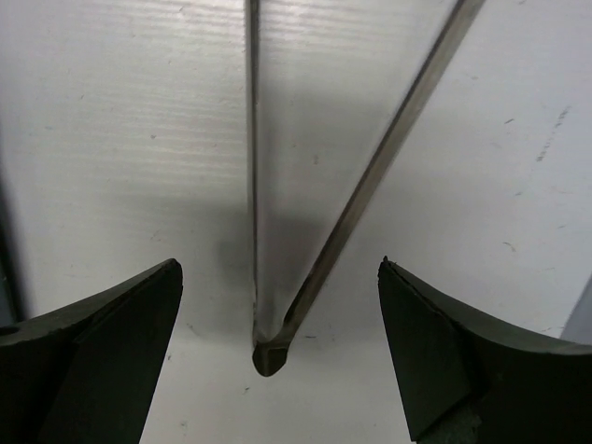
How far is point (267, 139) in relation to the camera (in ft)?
0.53

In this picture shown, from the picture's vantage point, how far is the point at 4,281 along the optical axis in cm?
18.1

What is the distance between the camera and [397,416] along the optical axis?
23.8 centimetres

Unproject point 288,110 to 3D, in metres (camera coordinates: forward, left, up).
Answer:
(0.158, 0.003, 0.048)

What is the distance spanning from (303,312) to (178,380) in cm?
8.8

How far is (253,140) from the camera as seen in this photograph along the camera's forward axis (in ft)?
0.53

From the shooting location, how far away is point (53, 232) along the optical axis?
17.5cm

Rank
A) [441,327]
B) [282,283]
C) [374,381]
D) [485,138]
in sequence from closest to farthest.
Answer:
[441,327] → [485,138] → [282,283] → [374,381]

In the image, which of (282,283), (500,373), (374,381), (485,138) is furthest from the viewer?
(374,381)

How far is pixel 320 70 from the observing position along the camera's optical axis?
152mm

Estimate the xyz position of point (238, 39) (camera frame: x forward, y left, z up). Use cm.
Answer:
(14.6, 2.3, 7.3)

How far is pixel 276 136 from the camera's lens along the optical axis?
0.531 feet

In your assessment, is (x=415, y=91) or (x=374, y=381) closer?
(x=415, y=91)

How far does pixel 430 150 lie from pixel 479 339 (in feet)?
0.37

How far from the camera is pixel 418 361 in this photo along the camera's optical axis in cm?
10.3

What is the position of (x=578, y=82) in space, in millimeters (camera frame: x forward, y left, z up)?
(157, -122, 60)

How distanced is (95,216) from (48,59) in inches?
2.70

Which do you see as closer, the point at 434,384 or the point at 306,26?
the point at 434,384

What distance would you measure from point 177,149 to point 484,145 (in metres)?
0.14

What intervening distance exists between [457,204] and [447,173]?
0.68 inches

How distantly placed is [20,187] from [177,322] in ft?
0.33

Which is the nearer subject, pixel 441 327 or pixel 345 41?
pixel 441 327

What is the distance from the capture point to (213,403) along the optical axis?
0.23 m
